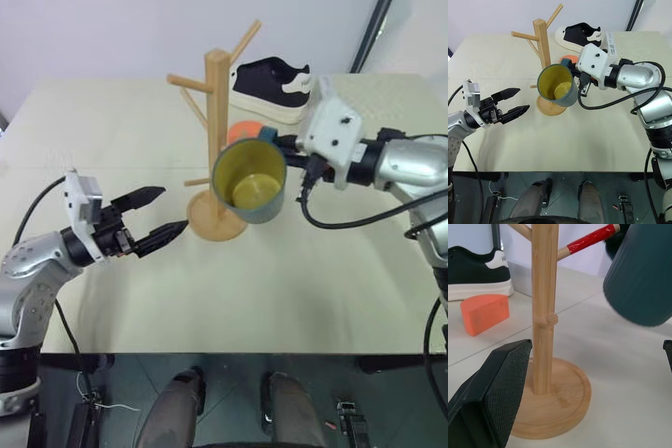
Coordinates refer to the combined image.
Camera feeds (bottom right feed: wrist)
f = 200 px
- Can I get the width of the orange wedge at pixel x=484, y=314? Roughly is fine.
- 6 centimetres.
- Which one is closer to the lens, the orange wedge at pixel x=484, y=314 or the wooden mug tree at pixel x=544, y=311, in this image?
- The wooden mug tree.
